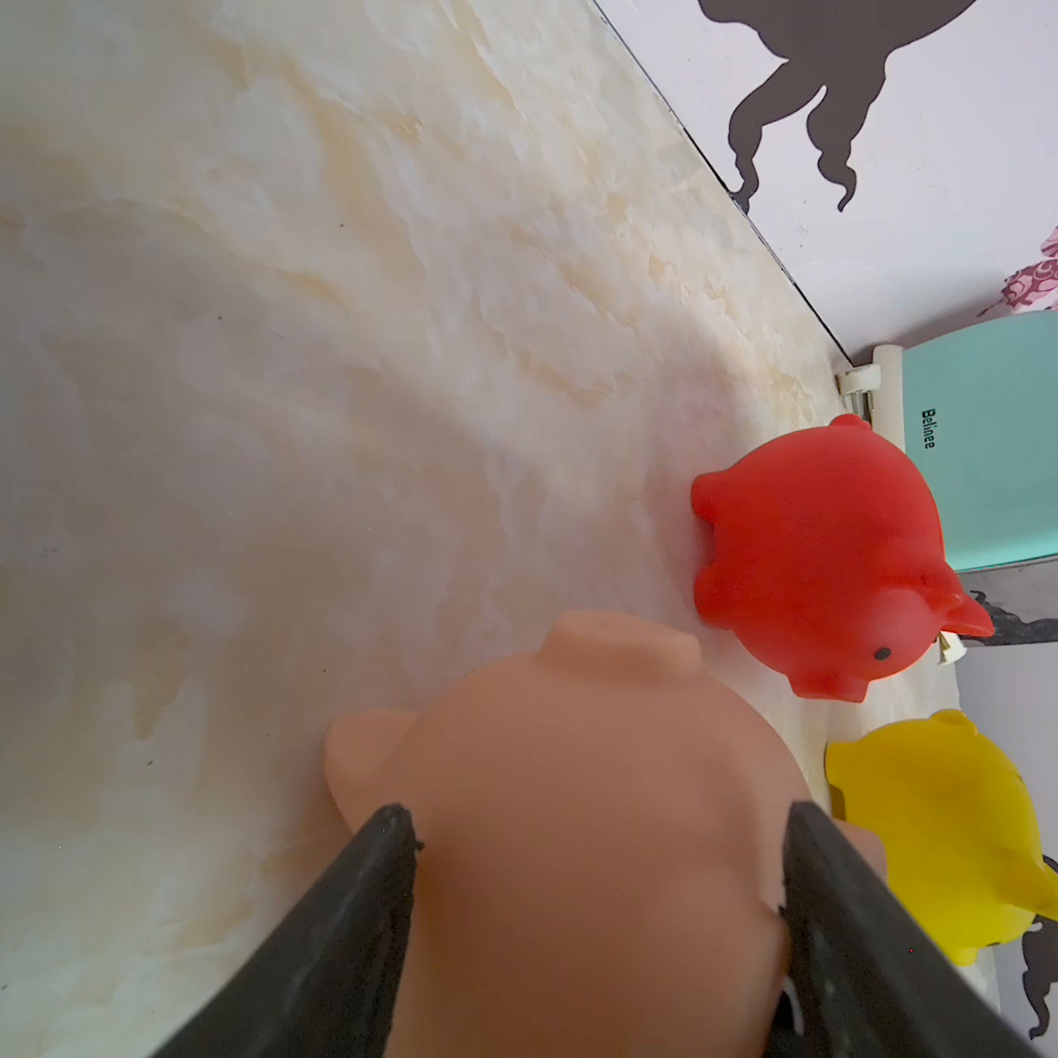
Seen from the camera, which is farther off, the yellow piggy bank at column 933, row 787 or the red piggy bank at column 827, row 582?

The yellow piggy bank is deeper.

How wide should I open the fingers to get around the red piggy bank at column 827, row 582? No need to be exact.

108mm wide.

